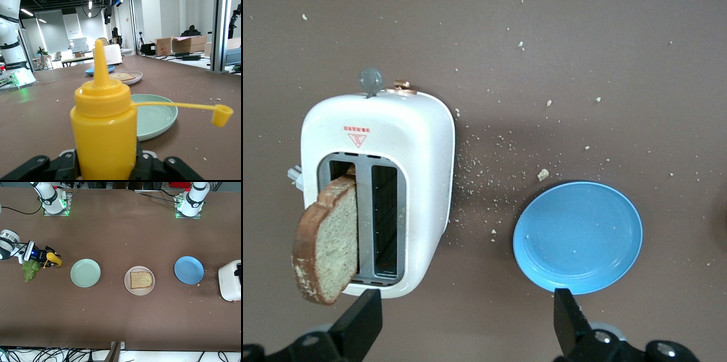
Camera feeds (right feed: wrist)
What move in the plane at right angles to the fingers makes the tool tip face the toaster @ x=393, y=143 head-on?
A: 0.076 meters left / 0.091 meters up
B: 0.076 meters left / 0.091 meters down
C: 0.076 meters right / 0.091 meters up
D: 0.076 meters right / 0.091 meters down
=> A
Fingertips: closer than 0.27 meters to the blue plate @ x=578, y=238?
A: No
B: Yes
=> A
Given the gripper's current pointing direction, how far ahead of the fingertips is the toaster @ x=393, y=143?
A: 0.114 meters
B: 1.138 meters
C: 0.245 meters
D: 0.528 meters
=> A
